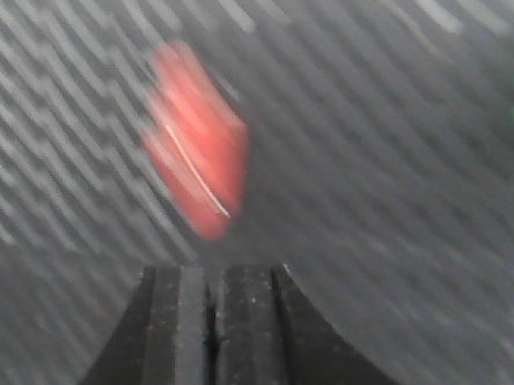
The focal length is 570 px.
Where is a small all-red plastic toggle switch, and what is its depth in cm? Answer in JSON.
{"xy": [198, 140], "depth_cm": 27.1}
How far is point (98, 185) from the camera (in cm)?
29.4
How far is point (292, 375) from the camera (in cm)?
7.8
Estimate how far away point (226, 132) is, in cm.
26.9
